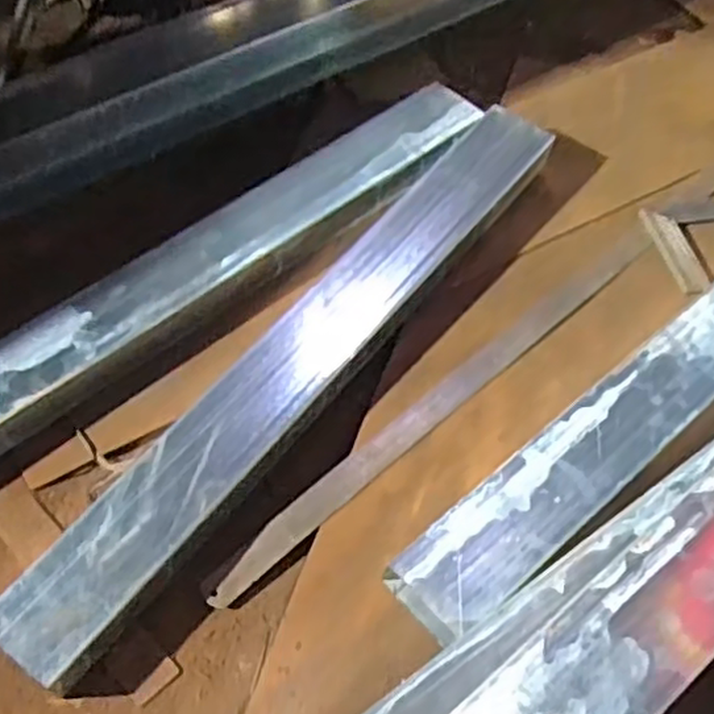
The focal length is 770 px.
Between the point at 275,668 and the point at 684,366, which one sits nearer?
the point at 275,668

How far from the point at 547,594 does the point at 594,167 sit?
0.72 meters

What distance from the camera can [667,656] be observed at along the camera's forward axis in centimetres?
57.7

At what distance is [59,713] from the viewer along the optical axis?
68.0cm

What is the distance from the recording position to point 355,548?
786 millimetres

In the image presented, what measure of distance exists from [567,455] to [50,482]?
1.831 ft

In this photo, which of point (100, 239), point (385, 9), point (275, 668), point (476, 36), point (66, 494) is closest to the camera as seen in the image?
point (275, 668)

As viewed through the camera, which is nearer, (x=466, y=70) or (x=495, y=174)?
(x=495, y=174)

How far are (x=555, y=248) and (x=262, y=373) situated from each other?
18.28 inches

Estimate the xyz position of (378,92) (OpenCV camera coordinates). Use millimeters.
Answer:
(31, -413, 1276)

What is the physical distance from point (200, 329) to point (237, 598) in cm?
33.4

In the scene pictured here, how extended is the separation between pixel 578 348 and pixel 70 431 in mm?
616

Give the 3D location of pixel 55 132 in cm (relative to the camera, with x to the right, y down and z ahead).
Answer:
(-35.9, -26.4, 92.6)

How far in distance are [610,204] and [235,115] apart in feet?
1.78

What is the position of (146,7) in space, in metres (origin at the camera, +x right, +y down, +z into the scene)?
(-0.328, -0.536, 1.239)

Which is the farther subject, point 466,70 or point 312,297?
point 466,70

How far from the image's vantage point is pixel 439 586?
72.0 centimetres

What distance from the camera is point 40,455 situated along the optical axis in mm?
818

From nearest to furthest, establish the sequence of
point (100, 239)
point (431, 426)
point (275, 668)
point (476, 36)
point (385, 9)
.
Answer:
point (275, 668), point (431, 426), point (100, 239), point (385, 9), point (476, 36)

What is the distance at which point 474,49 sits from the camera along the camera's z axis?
1.35 metres

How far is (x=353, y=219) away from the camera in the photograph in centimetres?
104.1

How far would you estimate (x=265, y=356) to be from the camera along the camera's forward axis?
2.786 feet

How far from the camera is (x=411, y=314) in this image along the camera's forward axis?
0.94m
